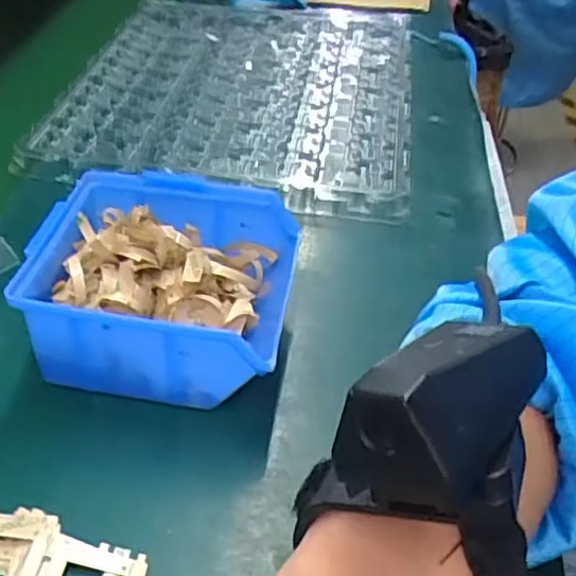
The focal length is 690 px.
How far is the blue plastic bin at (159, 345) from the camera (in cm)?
37.8
